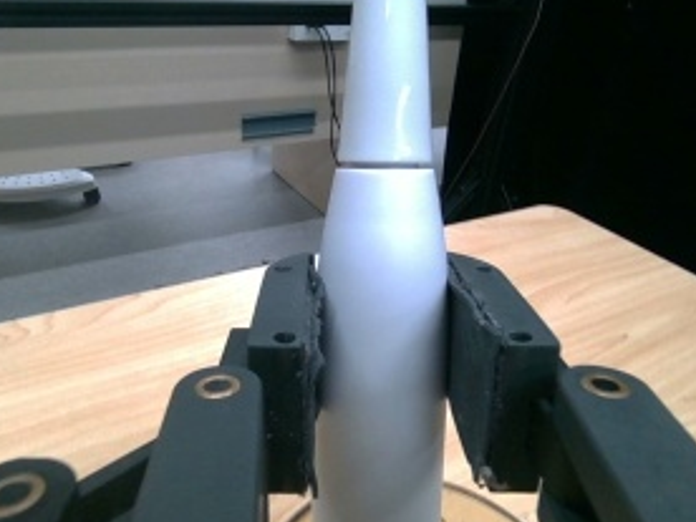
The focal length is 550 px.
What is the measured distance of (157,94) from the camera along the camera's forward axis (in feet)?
4.050

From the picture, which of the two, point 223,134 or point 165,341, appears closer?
point 165,341

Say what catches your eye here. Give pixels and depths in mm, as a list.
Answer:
- pale wooden bench (99, 92): 1166 mm

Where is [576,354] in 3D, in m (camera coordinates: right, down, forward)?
(0.150, 0.062, 0.366)

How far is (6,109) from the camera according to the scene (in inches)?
42.81

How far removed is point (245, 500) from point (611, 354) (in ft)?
1.214

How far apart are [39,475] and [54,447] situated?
24.1 cm

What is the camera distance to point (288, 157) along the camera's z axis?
1998mm

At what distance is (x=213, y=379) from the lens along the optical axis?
0.232 feet

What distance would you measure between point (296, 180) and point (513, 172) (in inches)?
33.16

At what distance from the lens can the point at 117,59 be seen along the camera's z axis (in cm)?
115.3

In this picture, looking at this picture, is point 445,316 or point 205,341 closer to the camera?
point 445,316

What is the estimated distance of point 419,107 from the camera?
0.316 ft

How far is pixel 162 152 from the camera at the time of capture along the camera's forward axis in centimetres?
130.8

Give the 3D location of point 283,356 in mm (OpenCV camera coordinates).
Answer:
(-9, 13, 74)

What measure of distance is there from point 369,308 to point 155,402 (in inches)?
9.37

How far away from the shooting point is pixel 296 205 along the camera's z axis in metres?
1.859

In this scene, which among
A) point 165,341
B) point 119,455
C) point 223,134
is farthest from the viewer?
point 223,134
